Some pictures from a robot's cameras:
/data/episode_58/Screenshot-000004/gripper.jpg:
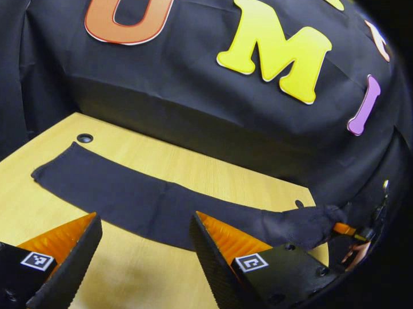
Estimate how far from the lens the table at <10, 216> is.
7.1 in from the camera.
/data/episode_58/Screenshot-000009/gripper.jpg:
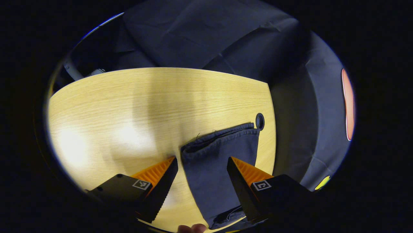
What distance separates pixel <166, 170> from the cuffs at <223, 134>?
approx 5.0 in
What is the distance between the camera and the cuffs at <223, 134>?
That's 7.6 in.
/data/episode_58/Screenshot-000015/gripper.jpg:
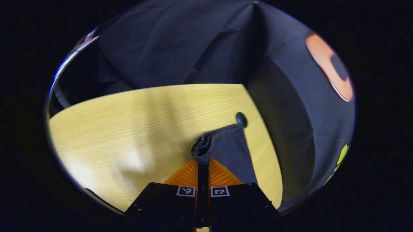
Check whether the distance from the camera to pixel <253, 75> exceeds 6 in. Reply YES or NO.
YES
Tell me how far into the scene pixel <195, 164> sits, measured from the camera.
Somewhere near 4.9 in.
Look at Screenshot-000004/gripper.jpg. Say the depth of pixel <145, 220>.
Depth: 14.1 in.
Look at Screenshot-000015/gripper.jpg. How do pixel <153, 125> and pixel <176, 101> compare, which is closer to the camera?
Looks like pixel <153, 125>.
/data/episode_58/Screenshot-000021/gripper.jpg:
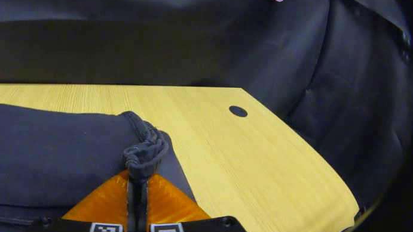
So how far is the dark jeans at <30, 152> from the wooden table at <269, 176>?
They're about 13.0 in apart.
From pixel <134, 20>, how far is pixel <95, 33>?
Straight line: 3.1 in.
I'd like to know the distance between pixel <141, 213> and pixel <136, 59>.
Roughly 13.8 in.
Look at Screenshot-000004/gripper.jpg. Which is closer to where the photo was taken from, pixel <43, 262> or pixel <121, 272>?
Pixel <43, 262> is the nearer one.
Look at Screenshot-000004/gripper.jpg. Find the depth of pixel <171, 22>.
Pixel <171, 22> sits about 15.2 in away.
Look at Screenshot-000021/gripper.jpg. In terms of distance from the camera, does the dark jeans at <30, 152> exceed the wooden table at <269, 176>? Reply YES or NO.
NO
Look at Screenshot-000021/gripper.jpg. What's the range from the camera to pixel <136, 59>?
Maybe 14.1 in.
